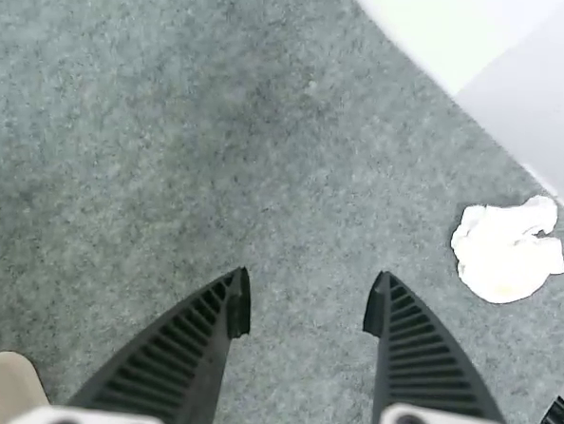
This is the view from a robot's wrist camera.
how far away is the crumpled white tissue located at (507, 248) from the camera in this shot Around 0.292 m.
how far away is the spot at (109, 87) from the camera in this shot Around 0.287 m.
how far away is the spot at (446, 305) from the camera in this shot Around 0.292 m.
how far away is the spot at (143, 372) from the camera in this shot Around 0.089 m.
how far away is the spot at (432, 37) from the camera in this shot Around 0.304 m.
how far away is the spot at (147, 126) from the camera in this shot Around 0.285 m.
